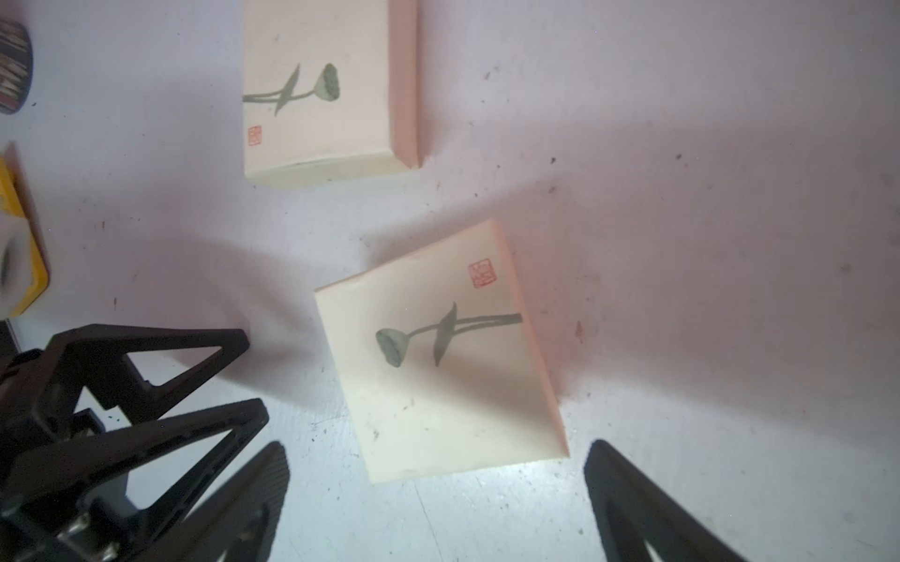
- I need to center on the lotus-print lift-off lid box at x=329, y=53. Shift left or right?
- Left.
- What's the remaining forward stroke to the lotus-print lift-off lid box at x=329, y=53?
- 11.6 cm.
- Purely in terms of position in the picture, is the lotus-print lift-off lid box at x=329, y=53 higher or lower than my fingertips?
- Higher.
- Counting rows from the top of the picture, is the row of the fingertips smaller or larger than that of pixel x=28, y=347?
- Larger.
